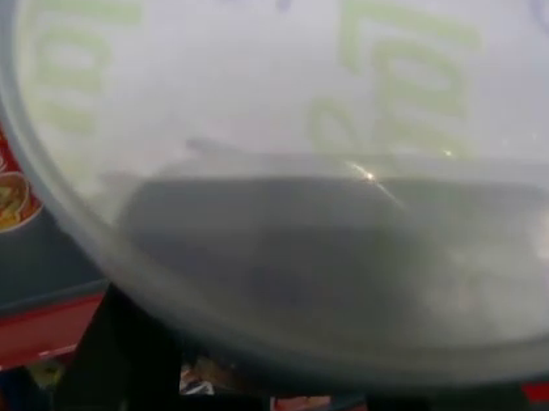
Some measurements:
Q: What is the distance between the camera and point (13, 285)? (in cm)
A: 31.1 cm
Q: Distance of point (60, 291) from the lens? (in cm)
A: 30.9 cm
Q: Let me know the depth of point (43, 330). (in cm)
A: 30.3 cm
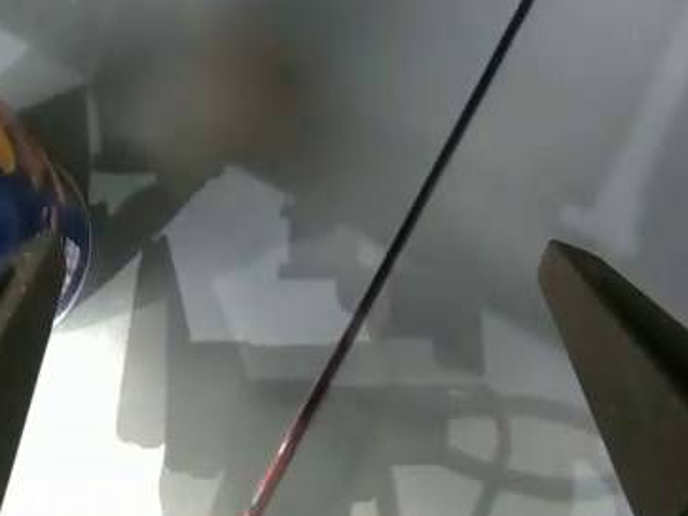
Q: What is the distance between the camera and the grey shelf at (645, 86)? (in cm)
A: 24.4 cm
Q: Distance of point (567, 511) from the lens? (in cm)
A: 19.2 cm
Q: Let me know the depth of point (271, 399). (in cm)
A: 18.4 cm
